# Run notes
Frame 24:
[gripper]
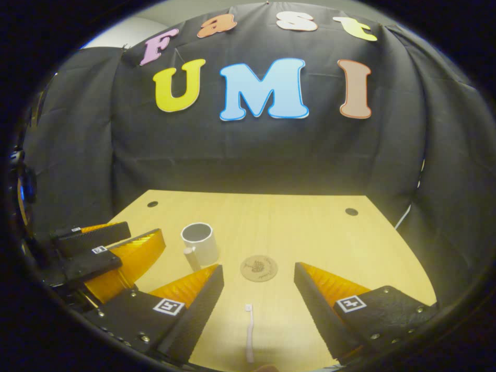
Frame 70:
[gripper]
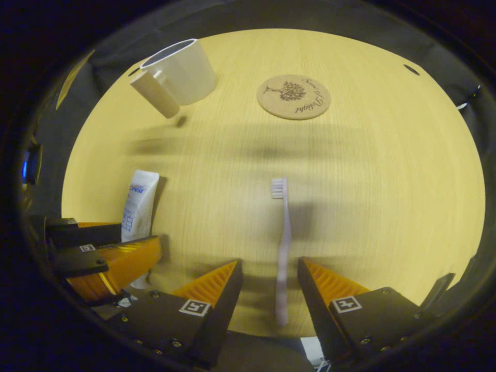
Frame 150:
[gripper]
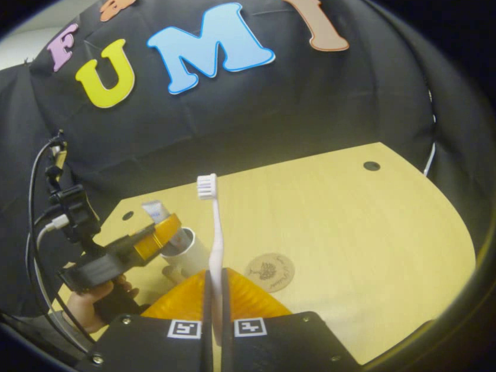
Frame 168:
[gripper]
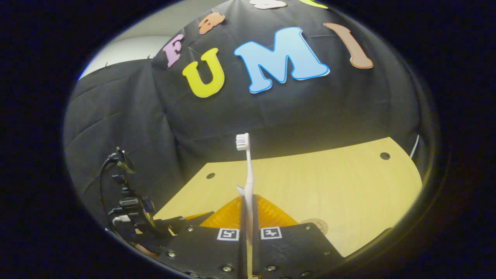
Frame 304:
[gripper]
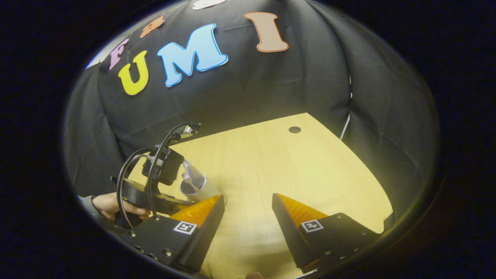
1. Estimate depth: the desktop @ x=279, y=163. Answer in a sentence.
The desktop @ x=279, y=163 is at a depth of 0.379 meters.
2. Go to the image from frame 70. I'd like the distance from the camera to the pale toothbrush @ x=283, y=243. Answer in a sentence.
The depth of the pale toothbrush @ x=283, y=243 is 0.138 meters.
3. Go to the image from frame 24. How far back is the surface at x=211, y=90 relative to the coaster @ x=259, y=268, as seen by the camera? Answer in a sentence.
The surface at x=211, y=90 is farther from the camera than the coaster @ x=259, y=268 by 0.263 meters.
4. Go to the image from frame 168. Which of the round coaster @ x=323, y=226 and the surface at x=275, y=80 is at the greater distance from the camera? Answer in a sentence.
Of the pair the round coaster @ x=323, y=226 and the surface at x=275, y=80, the one farther out is the surface at x=275, y=80.
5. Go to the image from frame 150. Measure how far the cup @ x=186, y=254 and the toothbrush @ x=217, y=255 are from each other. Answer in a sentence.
The estimated distance from the toothbrush @ x=217, y=255 to the cup @ x=186, y=254 is 0.162 meters.
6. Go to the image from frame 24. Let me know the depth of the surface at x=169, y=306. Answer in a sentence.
In camera coordinates, the surface at x=169, y=306 has a depth of 0.059 meters.
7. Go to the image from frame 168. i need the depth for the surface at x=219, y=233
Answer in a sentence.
As far as I can tell, the surface at x=219, y=233 is 0.060 meters from the camera.
